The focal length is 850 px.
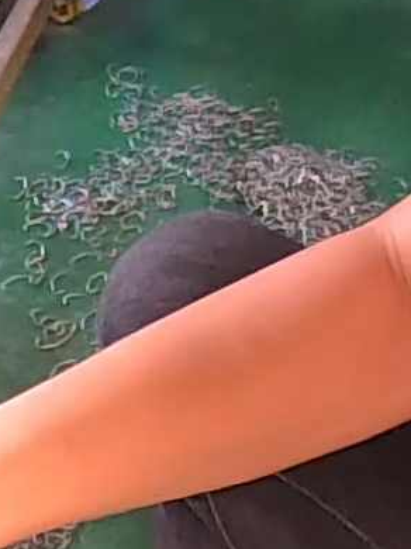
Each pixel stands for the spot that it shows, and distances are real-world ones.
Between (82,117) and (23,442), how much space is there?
923 mm

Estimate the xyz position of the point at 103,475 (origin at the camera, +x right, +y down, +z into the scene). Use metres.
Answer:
(-0.034, 0.067, 0.280)

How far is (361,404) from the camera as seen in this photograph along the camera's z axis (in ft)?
1.059

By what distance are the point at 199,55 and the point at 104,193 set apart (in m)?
0.314

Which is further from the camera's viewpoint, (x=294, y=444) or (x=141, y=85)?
(x=141, y=85)

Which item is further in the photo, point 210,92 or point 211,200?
point 210,92

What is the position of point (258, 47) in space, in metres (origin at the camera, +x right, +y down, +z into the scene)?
(0.077, -0.333, 1.241)

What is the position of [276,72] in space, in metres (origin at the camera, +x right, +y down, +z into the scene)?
(0.100, -0.285, 1.197)

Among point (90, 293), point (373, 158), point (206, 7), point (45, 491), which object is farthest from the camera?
point (206, 7)

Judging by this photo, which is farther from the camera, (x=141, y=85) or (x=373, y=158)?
(x=141, y=85)

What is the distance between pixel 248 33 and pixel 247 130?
0.229 meters

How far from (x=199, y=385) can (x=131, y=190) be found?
30.27 inches

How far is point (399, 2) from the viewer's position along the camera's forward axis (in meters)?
1.318

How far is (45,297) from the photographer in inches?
36.89

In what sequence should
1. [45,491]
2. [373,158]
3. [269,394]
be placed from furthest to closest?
[373,158], [269,394], [45,491]

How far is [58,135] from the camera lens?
111.4 cm

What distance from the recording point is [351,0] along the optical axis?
1328mm

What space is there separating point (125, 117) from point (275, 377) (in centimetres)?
88.3

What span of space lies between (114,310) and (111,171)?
0.675 m

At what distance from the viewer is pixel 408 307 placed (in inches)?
12.56

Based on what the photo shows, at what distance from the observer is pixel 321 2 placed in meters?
1.322

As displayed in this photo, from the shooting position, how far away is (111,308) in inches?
16.27

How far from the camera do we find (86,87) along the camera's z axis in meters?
1.182
